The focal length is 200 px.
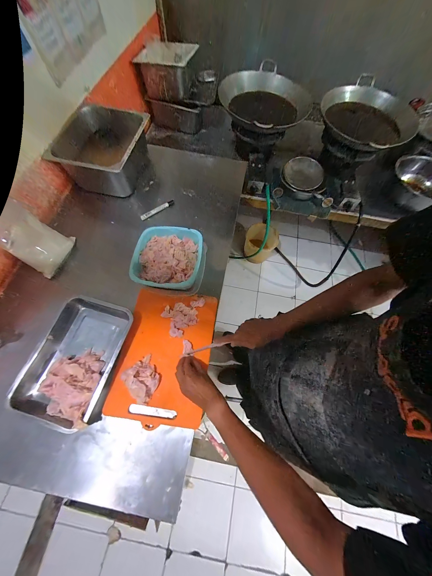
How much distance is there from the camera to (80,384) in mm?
488

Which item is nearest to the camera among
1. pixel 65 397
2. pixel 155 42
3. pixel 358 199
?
pixel 65 397

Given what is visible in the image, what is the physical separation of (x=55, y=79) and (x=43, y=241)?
1.798 ft

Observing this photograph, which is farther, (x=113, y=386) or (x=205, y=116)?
(x=205, y=116)

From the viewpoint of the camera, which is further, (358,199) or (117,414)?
(358,199)

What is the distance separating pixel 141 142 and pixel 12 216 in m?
0.478

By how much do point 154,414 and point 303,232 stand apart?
5.736ft

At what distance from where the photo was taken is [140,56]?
101.8 centimetres

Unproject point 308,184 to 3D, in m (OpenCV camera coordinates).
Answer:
(0.479, -0.538, 1.018)

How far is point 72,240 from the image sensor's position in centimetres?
66.8

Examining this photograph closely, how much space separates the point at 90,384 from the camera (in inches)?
19.59

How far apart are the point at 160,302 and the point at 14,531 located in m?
1.697

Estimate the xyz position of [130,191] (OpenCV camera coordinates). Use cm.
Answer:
(-33.5, -37.8, 76.9)

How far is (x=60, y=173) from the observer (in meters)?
0.672

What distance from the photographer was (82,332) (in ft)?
1.885

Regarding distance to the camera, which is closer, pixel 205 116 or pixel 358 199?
pixel 358 199

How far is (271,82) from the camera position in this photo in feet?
3.658

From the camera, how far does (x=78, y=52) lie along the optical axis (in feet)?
2.296

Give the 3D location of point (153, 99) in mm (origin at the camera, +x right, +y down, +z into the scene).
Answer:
(-356, -1077, 1120)

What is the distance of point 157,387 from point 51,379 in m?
0.264

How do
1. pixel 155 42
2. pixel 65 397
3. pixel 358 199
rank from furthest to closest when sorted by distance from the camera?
pixel 155 42, pixel 358 199, pixel 65 397

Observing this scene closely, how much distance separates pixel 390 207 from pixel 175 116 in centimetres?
132.0

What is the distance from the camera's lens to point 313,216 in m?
1.113
